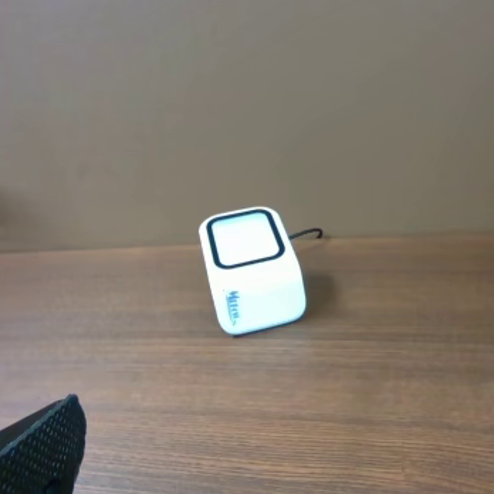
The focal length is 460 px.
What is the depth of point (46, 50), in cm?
58.1
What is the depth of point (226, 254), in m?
0.462
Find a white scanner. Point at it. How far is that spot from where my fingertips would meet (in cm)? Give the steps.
Where the fingertips would meet: pixel (305, 423), depth: about 9.5 cm
White scanner: pixel (249, 254), depth: about 46.1 cm
Forward = object depth - fingertip depth = 46.1 - 9.5 = 36.6 cm
Right of the fingertips: about -5.7 cm
Down from the fingertips: about -3.4 cm
Straight-line distance = sqrt(forward^2 + right^2 + down^2) = sqrt(36.6^2 + (-5.7)^2 + (-3.4)^2) = 37.2 cm
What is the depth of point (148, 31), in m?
0.552
